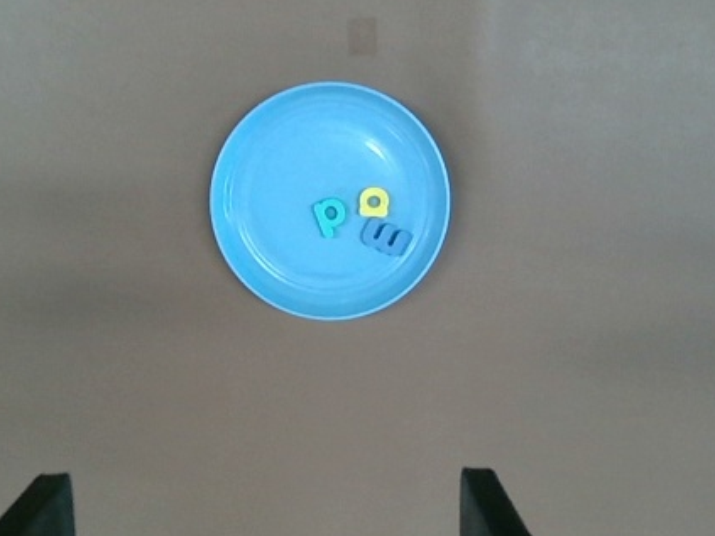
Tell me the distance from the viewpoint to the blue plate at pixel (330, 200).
Roughly 55.2 centimeters from the viewpoint.
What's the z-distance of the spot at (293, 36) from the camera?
I'd say 52.6 centimeters.
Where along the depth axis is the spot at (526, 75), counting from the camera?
The depth is 54.4 centimeters.
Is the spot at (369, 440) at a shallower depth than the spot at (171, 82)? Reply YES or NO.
NO
